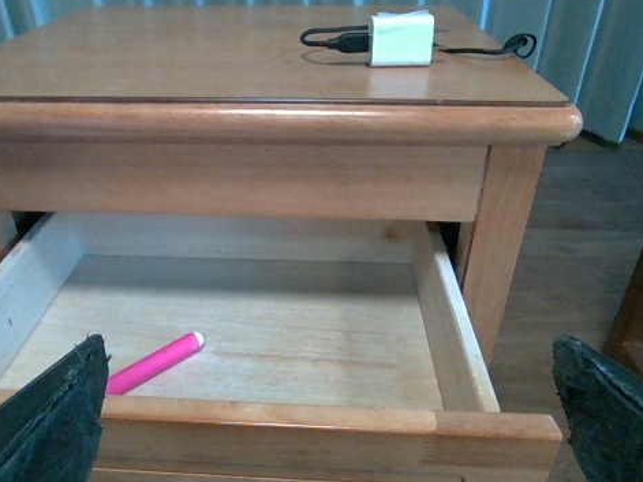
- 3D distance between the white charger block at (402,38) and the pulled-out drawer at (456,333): 217 millimeters
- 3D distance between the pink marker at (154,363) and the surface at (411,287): 233 millimeters
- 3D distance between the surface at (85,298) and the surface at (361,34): 324 millimeters
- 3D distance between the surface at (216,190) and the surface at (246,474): 196 millimeters
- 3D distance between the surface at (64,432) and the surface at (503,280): 392 millimeters
